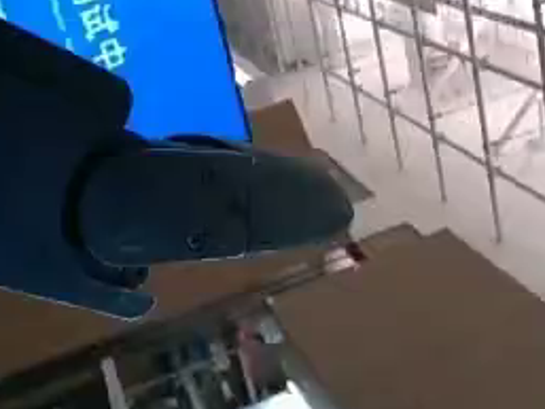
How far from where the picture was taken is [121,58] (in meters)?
1.217

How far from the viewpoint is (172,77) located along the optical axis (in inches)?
49.65

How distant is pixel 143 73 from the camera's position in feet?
4.066

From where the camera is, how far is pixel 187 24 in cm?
124.1
